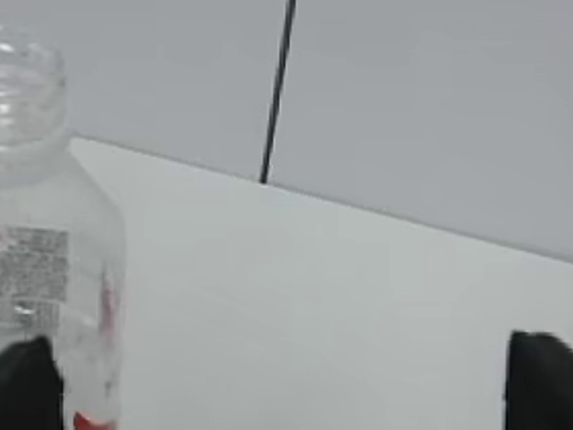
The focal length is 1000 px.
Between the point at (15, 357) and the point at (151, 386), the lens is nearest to the point at (15, 357).
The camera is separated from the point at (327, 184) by 0.548m.
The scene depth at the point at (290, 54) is 0.503m.
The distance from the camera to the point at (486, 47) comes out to 0.475m.
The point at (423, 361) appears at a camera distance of 0.472m.
